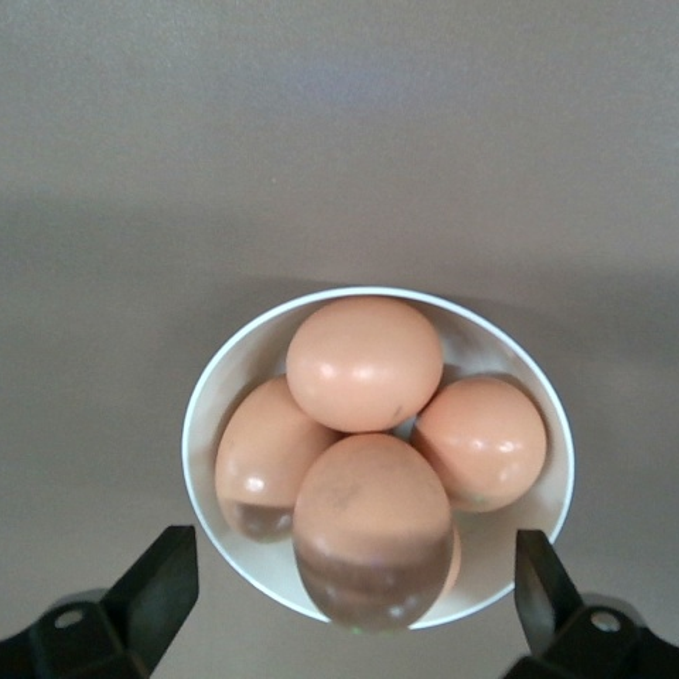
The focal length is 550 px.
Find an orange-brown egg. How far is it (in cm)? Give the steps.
Location: (372, 519)
Endpoints: (372, 434), (372, 630)
Apparent span = 630 − 434 = 196 px
True span ≈ 5.0 cm
Depth = focal length × true span ÷ apparent span = 550 × 5.0 ÷ 196 = 14.0 cm
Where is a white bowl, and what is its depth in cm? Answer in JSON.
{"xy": [480, 347], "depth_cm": 17.7}
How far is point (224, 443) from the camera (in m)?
0.169
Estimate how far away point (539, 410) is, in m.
0.169
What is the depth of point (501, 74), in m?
0.169
